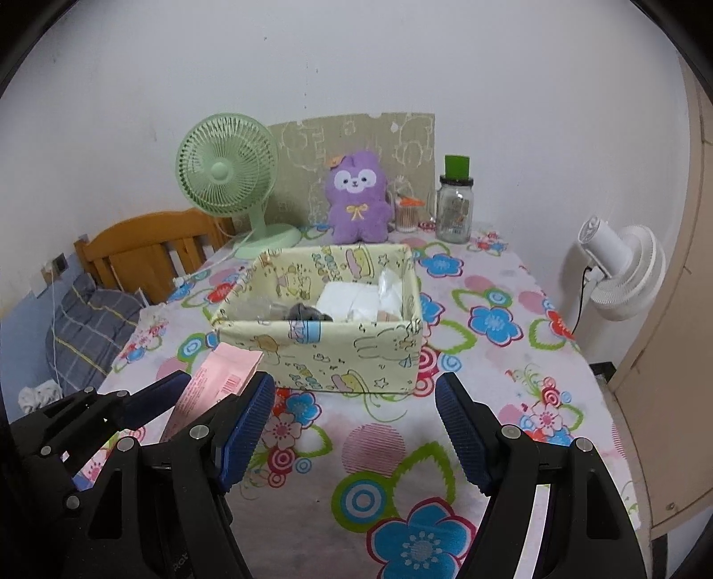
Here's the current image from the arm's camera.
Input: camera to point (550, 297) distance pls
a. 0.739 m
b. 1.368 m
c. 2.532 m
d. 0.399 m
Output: a
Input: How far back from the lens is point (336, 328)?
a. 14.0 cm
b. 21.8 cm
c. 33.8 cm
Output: b
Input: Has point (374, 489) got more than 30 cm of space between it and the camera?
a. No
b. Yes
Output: a
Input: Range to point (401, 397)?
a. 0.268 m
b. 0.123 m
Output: a
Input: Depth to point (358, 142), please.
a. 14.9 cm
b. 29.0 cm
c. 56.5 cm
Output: c
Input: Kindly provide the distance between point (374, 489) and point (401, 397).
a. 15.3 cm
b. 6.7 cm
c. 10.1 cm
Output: c
